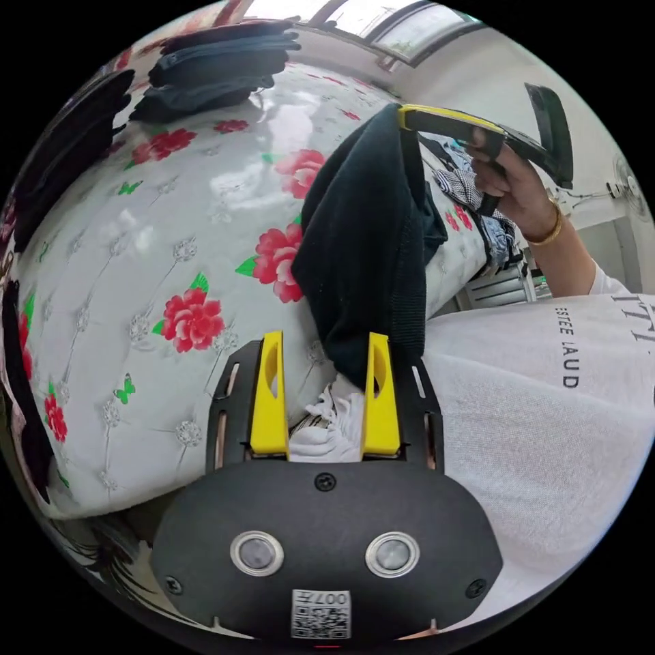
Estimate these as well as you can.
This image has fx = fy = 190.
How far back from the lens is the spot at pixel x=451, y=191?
Approximately 49.2 centimetres
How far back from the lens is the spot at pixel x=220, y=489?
Approximately 4.0 centimetres
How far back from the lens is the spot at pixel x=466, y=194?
Approximately 53.7 centimetres
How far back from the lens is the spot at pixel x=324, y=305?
Approximately 20.8 centimetres
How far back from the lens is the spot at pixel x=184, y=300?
Approximately 18.1 centimetres
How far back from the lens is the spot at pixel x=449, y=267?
Approximately 39.5 centimetres
